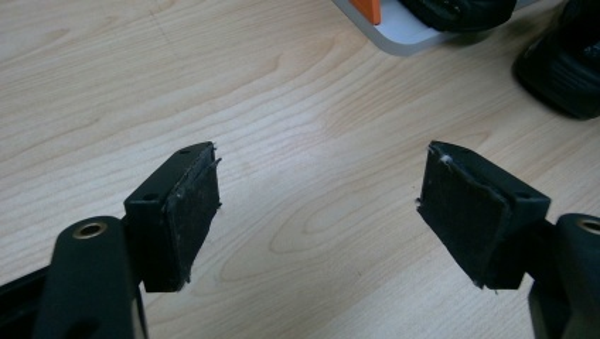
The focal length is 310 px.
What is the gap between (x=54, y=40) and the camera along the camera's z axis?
22.7cm

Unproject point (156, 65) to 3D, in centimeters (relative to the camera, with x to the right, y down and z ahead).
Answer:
(-10.5, -7.6, 22.4)

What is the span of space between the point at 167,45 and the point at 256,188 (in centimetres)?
13.9

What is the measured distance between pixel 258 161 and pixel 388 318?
11.5 centimetres

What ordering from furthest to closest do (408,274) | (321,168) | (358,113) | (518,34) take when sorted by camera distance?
(518,34) → (358,113) → (321,168) → (408,274)

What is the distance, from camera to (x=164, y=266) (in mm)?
77

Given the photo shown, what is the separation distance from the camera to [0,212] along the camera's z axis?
16.6 cm

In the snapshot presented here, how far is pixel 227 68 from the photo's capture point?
228mm

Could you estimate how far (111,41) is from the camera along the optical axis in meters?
0.23

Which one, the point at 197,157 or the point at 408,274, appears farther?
the point at 408,274

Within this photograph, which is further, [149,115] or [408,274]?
[149,115]

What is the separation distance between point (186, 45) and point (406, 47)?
173 mm

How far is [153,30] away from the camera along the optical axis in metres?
0.24

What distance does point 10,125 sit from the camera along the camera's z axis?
0.19 meters

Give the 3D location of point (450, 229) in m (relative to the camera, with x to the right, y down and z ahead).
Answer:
(0.045, 0.018, 0.091)

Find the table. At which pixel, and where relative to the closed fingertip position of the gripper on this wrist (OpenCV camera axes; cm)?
(497, 122), offset (14.2, -3.1, 11.9)

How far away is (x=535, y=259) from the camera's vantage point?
0.234ft

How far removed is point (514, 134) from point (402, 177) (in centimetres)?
9.8
